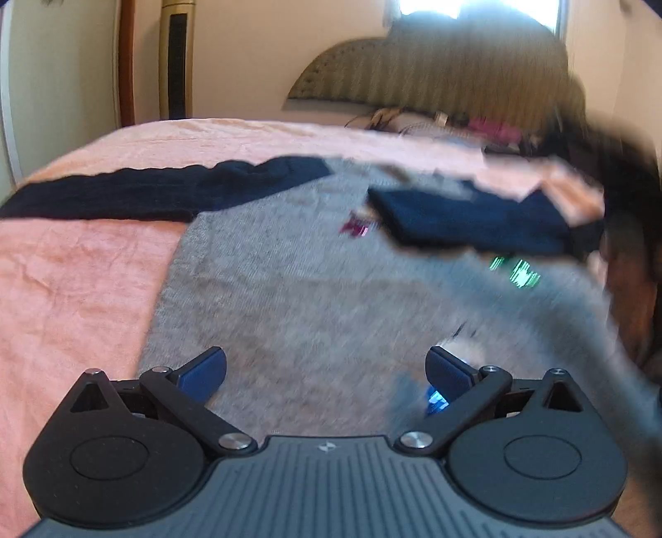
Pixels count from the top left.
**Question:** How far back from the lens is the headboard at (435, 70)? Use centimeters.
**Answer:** Roughly 109.1 cm from the viewpoint.

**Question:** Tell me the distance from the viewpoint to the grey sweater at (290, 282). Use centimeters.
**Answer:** I'd say 20.3 cm.

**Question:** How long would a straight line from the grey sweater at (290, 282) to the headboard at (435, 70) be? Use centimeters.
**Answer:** Looks like 137.4 cm.

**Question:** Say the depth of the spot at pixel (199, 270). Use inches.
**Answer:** 7.8 in or so.

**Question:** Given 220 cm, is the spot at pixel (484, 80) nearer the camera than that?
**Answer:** Yes.

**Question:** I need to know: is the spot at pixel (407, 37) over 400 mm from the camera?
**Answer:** Yes.

